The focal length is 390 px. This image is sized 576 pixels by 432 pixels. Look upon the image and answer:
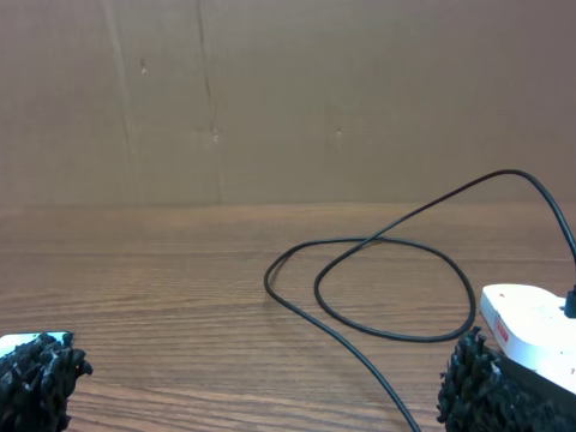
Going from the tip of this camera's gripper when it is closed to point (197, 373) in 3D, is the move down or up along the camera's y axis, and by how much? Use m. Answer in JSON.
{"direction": "down", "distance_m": 0.100}

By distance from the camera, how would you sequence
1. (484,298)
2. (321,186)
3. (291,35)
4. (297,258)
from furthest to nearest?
(321,186)
(291,35)
(297,258)
(484,298)

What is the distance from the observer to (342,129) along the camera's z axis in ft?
1.931

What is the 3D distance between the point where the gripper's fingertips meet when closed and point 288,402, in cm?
23.3

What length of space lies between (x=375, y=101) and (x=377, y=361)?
375mm

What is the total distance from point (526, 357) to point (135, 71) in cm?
59.5

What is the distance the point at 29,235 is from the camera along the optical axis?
1.917ft

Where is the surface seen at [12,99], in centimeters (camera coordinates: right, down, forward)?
(-46.0, -19.6, 61.6)

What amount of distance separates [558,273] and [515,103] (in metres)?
0.246

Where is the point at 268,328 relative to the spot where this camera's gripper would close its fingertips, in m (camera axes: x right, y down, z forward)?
(-0.013, 0.074, 0.282)

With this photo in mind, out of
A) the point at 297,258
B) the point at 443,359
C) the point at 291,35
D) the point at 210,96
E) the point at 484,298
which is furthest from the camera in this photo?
the point at 210,96

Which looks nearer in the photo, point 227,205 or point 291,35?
point 291,35

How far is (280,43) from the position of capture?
0.549m

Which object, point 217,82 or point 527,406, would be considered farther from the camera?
point 217,82

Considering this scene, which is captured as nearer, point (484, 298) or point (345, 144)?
point (484, 298)

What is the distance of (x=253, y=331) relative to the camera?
37.2cm

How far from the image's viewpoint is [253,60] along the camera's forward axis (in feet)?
1.840

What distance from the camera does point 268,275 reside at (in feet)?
1.483

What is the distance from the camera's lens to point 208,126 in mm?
605

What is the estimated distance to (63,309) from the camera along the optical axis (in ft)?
1.356

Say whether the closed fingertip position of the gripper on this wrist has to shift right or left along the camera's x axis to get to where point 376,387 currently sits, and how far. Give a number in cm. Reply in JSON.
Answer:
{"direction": "right", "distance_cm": 7.5}

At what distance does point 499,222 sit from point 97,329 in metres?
0.523

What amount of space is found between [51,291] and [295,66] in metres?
0.438

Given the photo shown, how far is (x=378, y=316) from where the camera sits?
0.386 m

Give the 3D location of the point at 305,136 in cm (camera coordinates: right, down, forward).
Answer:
(2.6, -12.2, 59.8)

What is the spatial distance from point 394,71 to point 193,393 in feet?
1.561

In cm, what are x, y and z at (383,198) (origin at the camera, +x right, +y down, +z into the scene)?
(15.0, -2.8, 62.7)
